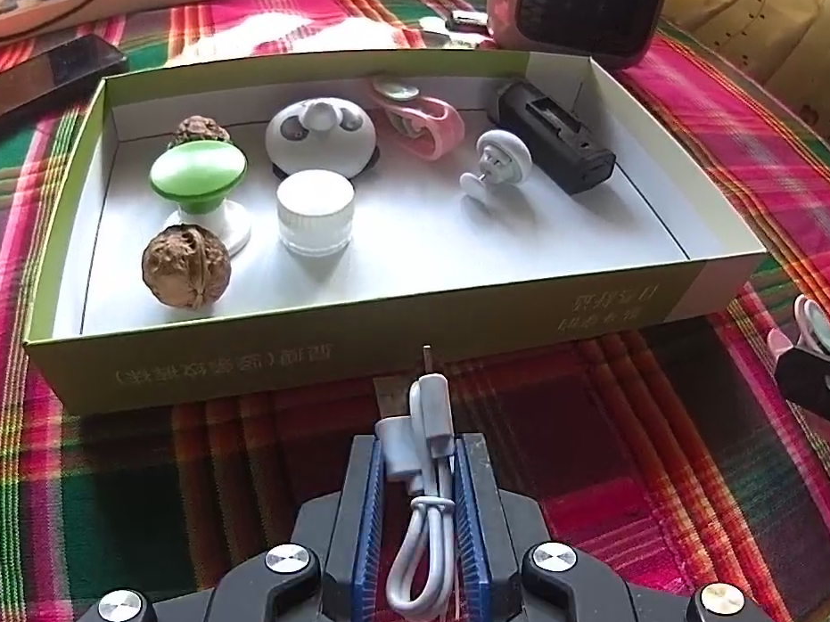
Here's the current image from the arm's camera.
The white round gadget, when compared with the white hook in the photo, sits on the left.
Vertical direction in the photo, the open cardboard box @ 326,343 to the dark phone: up.
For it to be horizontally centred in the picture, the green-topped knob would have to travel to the right.
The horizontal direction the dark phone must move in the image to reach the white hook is right.
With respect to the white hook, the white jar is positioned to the left in the frame.
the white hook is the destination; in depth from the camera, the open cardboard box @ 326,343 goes farther
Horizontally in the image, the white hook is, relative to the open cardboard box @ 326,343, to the right.
